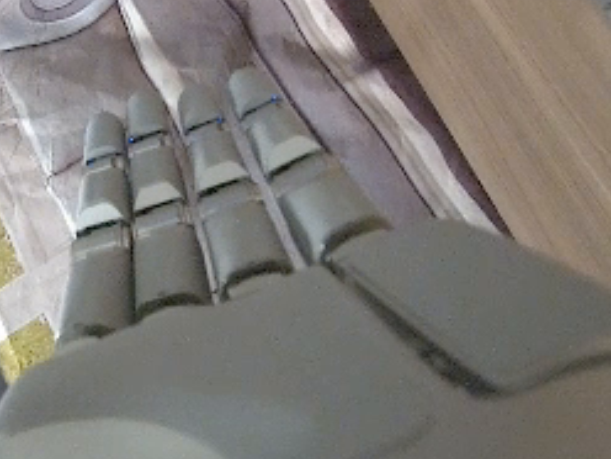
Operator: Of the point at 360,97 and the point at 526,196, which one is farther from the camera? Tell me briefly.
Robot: The point at 360,97.
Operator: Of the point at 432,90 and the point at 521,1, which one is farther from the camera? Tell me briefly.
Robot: The point at 432,90.
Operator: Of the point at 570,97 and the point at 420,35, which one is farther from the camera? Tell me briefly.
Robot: The point at 420,35.
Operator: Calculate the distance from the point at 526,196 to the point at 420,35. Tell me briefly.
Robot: Just about 139 millimetres.
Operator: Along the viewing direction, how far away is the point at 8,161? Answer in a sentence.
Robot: It's roughly 531 millimetres from the lens.
